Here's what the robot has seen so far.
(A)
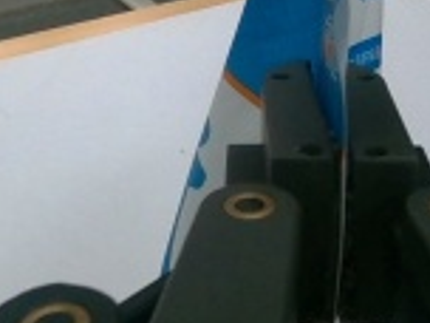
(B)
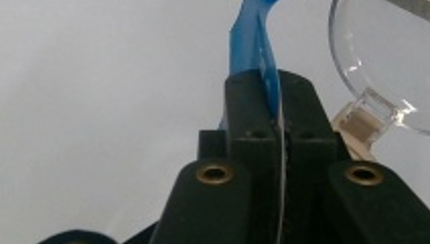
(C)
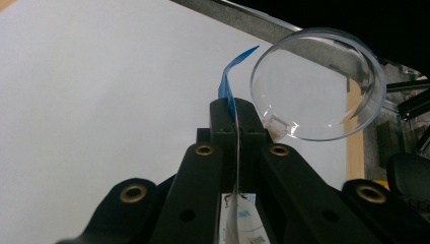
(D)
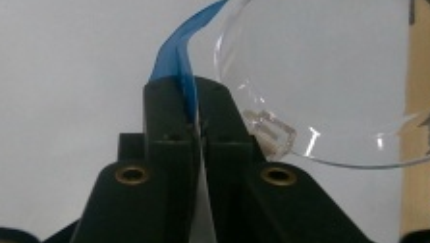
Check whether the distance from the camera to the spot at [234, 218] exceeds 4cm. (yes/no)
yes
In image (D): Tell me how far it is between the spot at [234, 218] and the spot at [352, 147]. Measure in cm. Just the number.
8.6
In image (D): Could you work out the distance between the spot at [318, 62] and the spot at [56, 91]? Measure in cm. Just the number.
16.7
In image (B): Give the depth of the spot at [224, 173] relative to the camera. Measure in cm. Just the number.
8.0
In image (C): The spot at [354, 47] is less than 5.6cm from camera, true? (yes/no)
no
